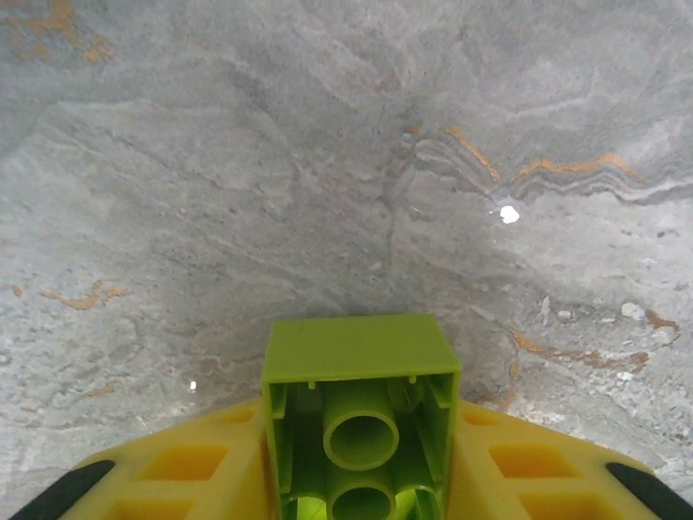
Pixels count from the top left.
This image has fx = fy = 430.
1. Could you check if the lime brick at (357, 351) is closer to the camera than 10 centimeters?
yes
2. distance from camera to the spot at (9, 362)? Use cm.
Roughly 8.6 centimeters from the viewpoint.
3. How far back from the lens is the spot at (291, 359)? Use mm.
About 73 millimeters from the camera.
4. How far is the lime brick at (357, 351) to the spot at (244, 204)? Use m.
It's about 0.034 meters.
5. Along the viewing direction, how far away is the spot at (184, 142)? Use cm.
Roughly 7.4 centimeters from the viewpoint.
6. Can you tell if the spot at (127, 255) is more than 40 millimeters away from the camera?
yes
